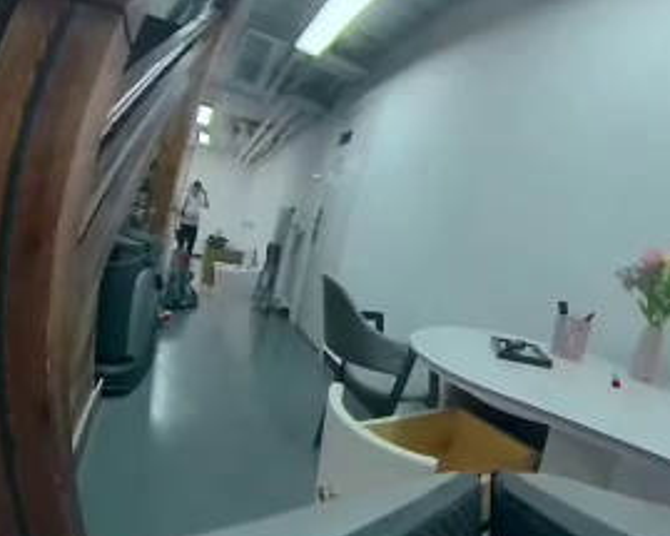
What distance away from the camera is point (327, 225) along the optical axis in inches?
132.99

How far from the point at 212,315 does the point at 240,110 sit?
2435 millimetres

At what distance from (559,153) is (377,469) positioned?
1.225 m

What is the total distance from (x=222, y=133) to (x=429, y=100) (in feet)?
10.513

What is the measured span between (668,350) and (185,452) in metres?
1.744

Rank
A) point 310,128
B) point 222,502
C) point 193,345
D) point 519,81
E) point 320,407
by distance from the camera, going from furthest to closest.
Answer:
point 310,128 > point 193,345 > point 320,407 > point 519,81 > point 222,502

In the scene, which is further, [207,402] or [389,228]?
[389,228]

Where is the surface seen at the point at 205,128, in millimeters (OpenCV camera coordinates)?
(-1598, -1627, 4607)

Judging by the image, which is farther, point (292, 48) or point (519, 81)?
point (292, 48)

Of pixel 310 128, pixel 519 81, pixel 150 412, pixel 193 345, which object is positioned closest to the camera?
pixel 519 81

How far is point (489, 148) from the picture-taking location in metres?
1.532

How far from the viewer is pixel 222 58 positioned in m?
3.705

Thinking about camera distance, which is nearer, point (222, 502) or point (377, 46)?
point (222, 502)

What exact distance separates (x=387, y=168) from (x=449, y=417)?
79.41 inches

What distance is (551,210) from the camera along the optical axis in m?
1.139

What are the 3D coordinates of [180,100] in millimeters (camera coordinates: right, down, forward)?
(-995, -1003, 2342)

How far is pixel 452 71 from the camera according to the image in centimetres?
197.9

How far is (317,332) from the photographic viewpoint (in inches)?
126.58

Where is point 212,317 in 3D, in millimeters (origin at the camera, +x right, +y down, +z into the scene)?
(-1116, 440, 3588)

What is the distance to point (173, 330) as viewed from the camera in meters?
3.036

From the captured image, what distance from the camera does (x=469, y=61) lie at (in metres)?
1.831

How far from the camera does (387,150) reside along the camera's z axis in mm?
2547

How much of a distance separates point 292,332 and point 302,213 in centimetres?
131.9
